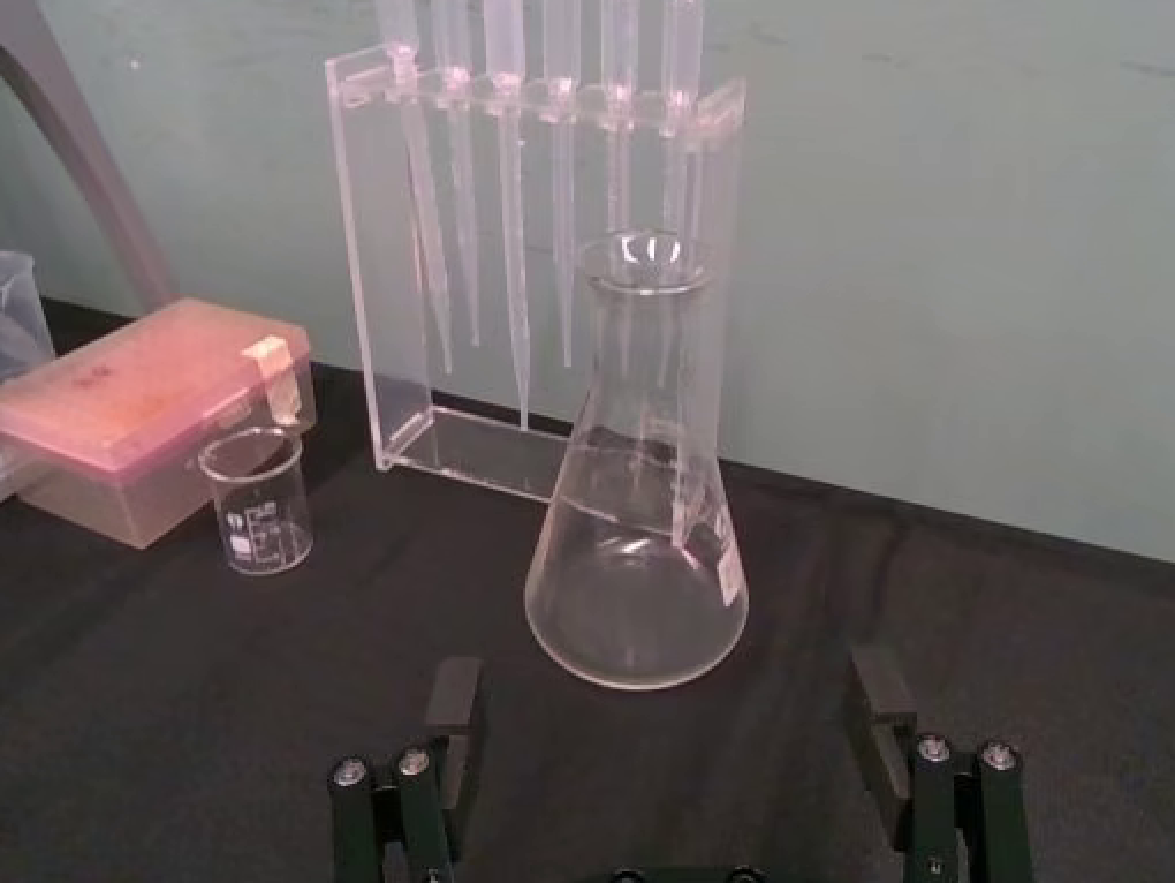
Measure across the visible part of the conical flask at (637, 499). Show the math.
Physical size ≈ 16.0 cm
Edges: (637, 231), (637, 688)
Size in pixels = 688 − 231 = 457 px
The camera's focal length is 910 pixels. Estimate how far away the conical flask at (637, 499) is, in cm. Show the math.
Distance from the camera = focal length × physical size ÷ size in pixels = 910 × 16.0 ÷ 457 = 31.9 cm
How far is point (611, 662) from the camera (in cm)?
32.1
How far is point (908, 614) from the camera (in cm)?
35.5
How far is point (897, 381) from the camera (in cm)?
66.3
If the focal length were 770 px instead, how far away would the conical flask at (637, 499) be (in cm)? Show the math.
Distance from the camera = focal length × physical size ÷ size in pixels = 770 × 16.0 ÷ 457 = 27.0 cm
